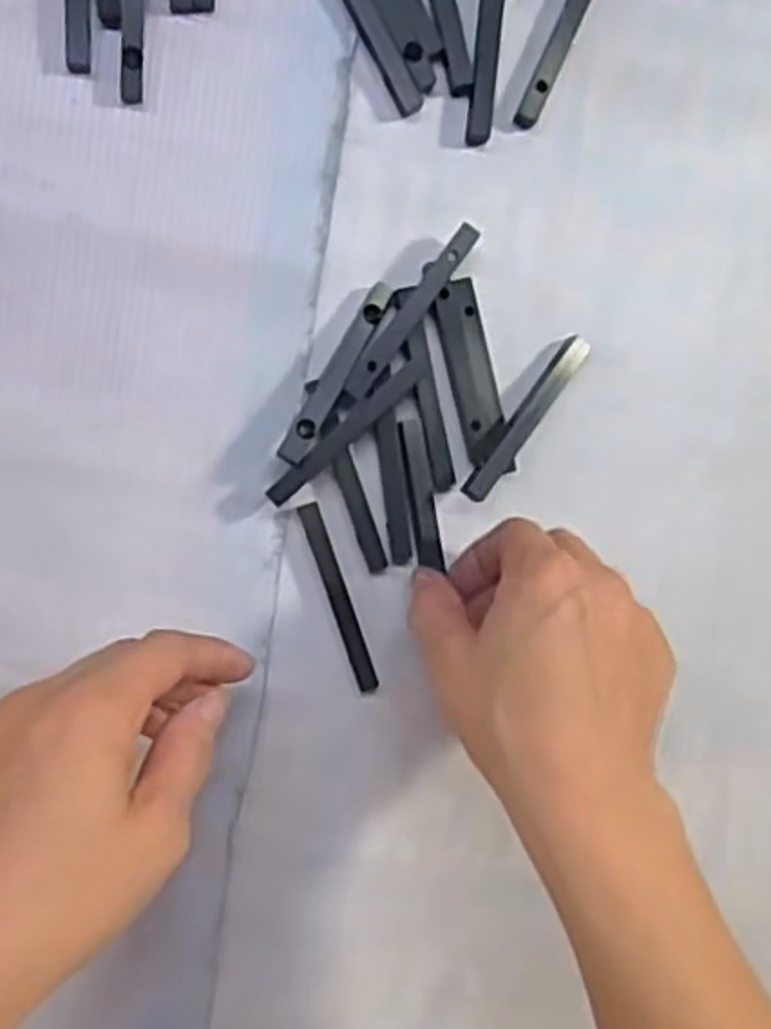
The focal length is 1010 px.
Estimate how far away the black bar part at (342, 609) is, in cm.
39.1
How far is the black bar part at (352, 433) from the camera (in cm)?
38.0
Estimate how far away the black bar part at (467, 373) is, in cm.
38.4
